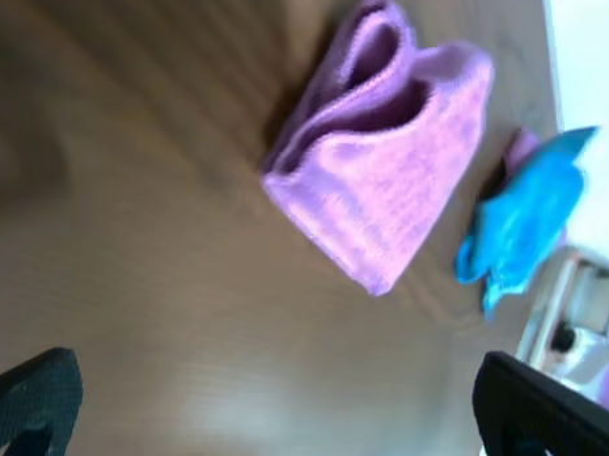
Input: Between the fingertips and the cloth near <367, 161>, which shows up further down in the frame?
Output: In the frame, the fingertips appear further down.
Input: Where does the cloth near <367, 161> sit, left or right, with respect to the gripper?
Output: Confirmed: right.
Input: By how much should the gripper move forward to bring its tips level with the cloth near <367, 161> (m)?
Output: Approximately 0.116m.
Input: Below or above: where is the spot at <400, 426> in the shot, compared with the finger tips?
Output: In the shot, the spot at <400, 426> is below the finger tips.
